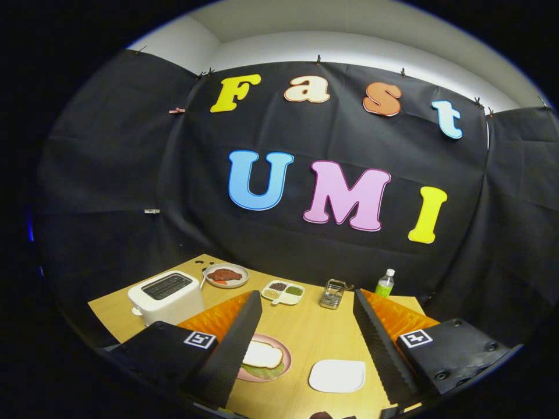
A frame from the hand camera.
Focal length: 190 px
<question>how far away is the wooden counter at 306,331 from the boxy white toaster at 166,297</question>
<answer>approximately 0.418 m</answer>
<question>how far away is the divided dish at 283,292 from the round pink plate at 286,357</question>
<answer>approximately 0.349 m</answer>
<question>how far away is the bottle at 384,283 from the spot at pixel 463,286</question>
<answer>approximately 0.549 m</answer>
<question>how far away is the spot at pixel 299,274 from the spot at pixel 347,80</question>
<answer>approximately 1.172 m</answer>
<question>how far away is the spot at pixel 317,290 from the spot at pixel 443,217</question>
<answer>approximately 0.709 m</answer>
